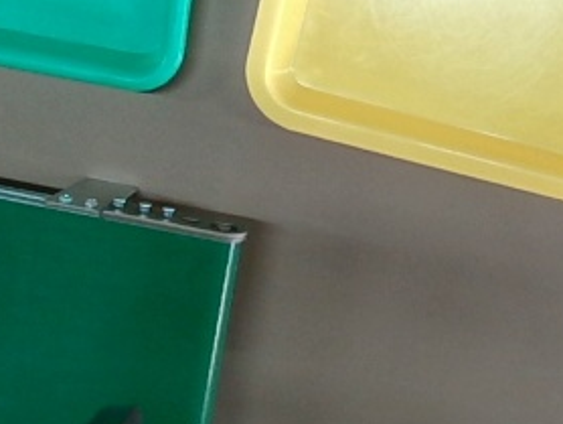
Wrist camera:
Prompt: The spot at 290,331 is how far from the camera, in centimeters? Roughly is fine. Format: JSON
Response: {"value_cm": 55}

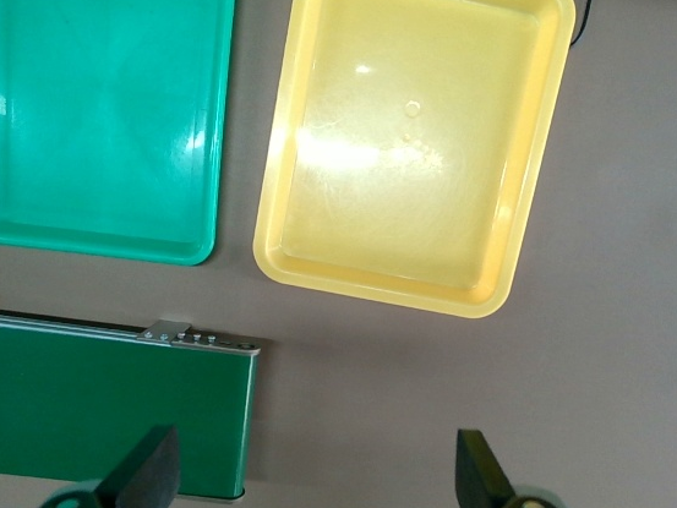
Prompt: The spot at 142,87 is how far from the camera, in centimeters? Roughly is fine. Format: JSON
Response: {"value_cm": 48}

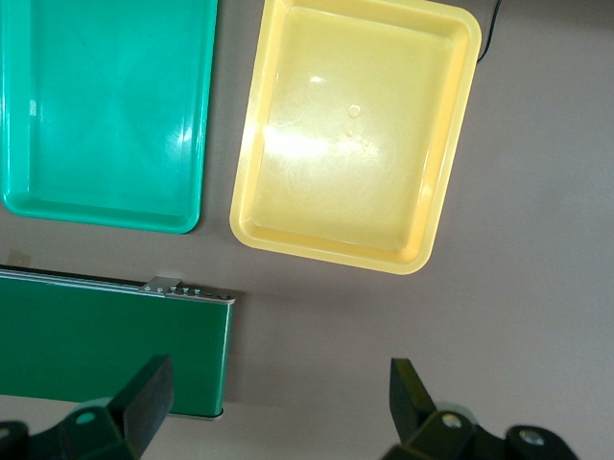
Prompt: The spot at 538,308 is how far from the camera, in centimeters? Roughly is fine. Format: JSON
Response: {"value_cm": 53}

